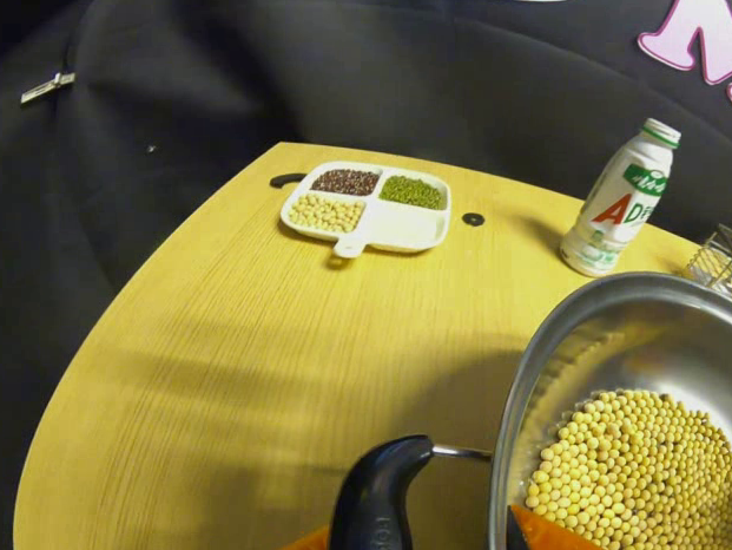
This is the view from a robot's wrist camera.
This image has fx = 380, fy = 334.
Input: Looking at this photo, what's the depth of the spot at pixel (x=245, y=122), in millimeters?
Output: 562 mm
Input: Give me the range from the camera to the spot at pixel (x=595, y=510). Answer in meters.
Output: 0.124 m
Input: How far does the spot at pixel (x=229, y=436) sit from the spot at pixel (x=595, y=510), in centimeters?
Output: 20.9 cm
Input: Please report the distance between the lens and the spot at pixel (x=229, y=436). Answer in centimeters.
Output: 19.3 cm
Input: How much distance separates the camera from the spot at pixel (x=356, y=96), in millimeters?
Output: 534 mm
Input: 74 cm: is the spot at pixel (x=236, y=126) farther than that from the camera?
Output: no
